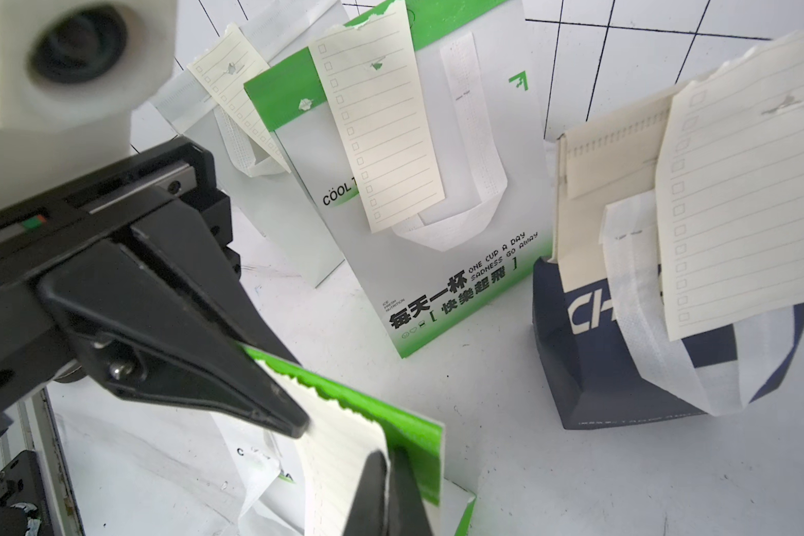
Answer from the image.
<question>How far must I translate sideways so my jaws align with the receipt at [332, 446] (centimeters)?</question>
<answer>About 1.7 cm left.</answer>
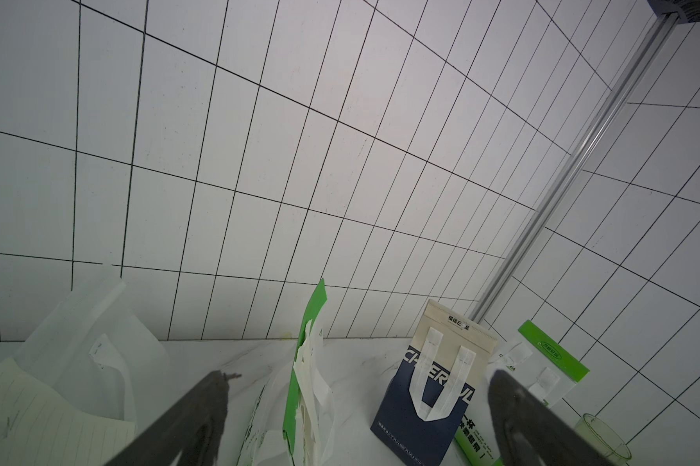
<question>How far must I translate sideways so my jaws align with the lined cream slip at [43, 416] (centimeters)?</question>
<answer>About 21.3 cm left.</answer>
